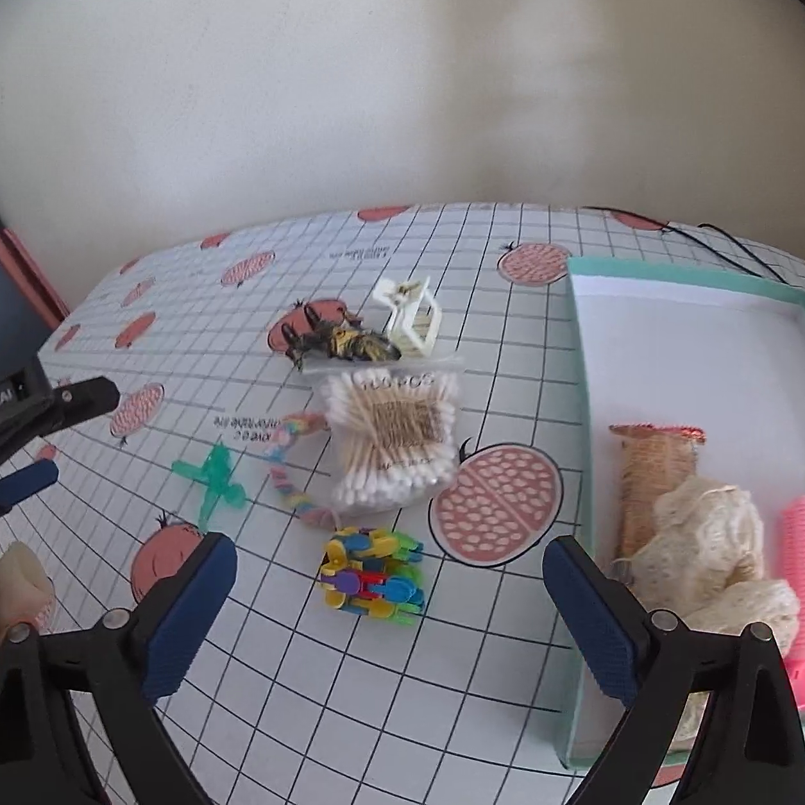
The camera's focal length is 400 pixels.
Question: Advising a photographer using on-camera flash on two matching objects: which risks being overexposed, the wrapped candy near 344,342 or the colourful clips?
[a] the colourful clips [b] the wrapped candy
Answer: [a] the colourful clips

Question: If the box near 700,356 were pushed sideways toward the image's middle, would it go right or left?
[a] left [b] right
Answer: [a] left

